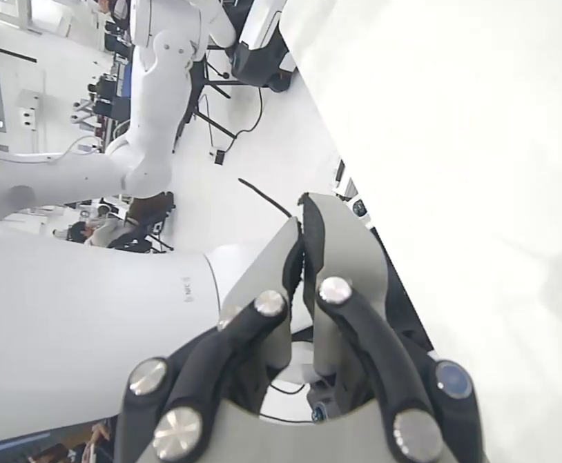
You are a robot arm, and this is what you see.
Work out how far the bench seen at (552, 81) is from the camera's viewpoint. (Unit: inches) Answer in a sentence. I'd estimate 7.8 inches.
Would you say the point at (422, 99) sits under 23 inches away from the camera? Yes.
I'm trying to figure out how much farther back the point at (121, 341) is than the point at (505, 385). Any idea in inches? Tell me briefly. Something like 6.8 inches.
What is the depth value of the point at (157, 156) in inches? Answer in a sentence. That's 24.3 inches.
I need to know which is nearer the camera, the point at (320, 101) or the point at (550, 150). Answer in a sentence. The point at (550, 150) is nearer.
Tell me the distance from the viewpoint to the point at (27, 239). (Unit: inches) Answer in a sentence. That's 16.1 inches.
